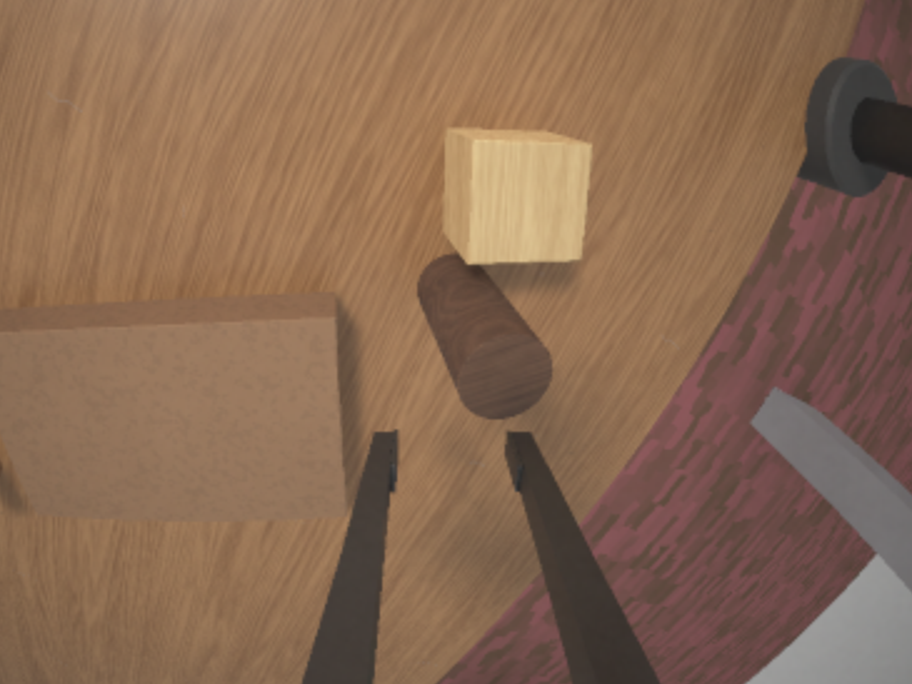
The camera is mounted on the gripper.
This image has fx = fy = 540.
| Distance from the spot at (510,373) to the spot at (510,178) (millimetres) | 71mm |
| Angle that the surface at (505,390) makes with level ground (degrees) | 0° |
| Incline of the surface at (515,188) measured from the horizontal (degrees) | 0° |
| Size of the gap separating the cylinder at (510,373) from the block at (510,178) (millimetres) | 11mm |
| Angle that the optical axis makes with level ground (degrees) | 59° |
